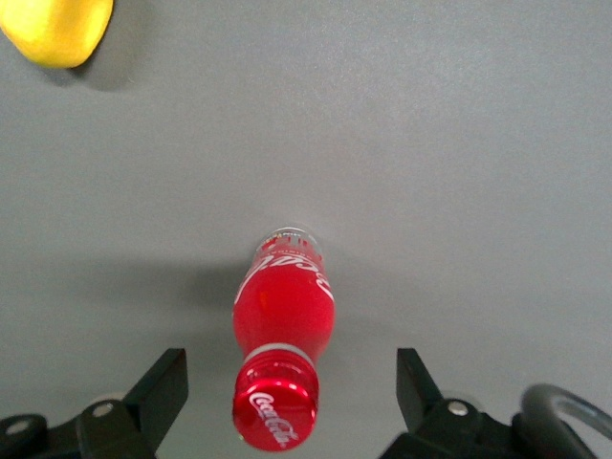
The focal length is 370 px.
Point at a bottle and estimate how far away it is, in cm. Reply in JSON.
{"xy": [283, 305], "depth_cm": 15.3}
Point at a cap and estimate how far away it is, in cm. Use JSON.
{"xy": [277, 382], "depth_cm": 10.4}
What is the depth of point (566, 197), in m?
0.295
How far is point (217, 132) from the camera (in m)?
0.271
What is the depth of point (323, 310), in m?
0.162
